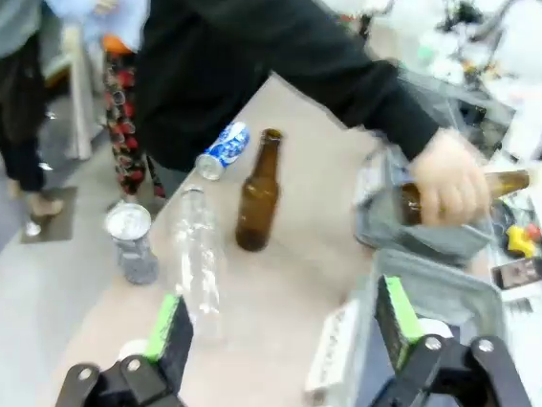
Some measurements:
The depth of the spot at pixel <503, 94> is 177 cm.
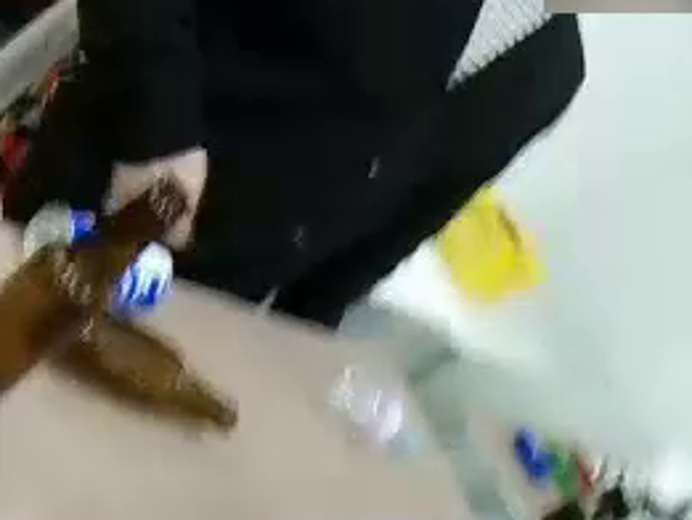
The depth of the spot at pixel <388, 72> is 93 cm.
